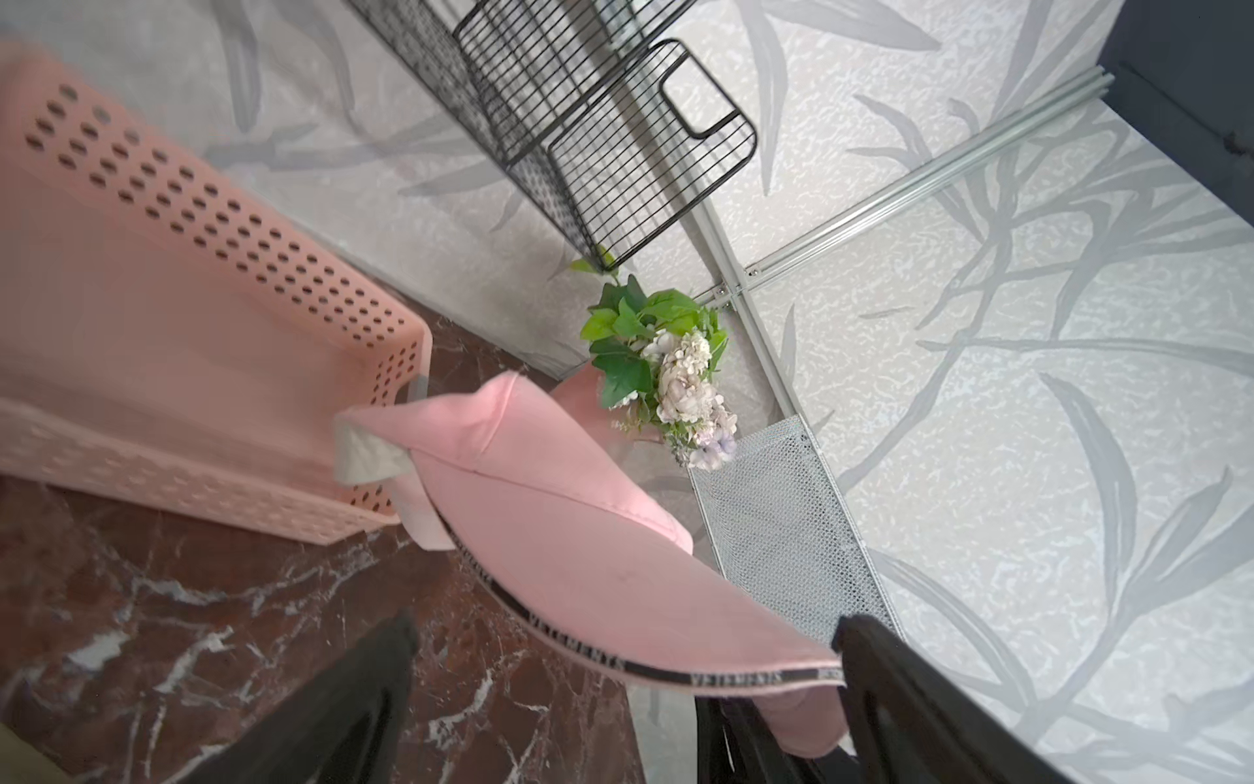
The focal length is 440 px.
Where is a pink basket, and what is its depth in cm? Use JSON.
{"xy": [193, 336], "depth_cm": 34.0}
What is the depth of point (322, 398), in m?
0.411
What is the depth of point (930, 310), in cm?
68.0
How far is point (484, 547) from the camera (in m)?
0.132
